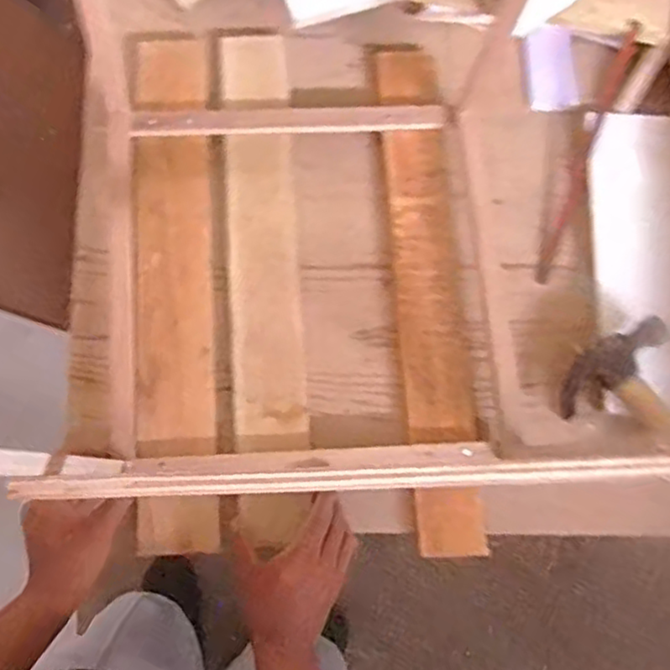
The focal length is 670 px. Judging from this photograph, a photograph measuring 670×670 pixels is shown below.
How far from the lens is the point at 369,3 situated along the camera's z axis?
752 mm

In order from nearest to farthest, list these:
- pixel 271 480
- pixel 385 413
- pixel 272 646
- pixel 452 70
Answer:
pixel 271 480 < pixel 272 646 < pixel 385 413 < pixel 452 70

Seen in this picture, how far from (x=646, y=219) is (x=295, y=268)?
377 mm

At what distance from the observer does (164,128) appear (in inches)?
28.52

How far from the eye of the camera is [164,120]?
727 millimetres

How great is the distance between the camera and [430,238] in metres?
0.747

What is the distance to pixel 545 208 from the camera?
0.789m

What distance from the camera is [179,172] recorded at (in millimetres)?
719

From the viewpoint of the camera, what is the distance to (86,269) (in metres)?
0.693

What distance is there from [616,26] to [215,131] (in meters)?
0.441

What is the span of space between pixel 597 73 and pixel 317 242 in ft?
1.253

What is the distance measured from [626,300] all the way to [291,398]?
360 millimetres

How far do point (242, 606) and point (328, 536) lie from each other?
106mm

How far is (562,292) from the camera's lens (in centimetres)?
76.8

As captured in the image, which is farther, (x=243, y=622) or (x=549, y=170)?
(x=549, y=170)

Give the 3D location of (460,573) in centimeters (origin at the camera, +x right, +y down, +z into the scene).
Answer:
(11.6, 22.8, 64.9)

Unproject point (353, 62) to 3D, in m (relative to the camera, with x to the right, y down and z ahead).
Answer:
(0.016, -0.306, 0.794)

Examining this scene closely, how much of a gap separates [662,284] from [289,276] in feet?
1.272

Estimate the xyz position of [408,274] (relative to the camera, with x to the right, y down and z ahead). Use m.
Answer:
(0.073, -0.062, 0.738)

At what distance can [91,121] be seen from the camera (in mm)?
716

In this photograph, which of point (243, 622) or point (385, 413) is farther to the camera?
point (385, 413)

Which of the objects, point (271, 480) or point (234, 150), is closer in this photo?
point (271, 480)

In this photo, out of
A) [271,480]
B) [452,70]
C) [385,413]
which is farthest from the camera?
[452,70]
